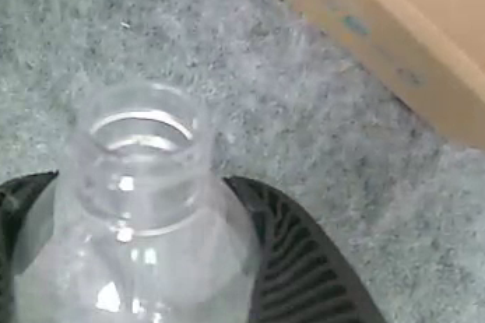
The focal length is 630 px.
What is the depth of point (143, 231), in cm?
10.8
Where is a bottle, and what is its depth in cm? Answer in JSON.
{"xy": [136, 256], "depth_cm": 10.8}
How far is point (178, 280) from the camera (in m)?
0.109
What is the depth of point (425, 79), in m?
0.174
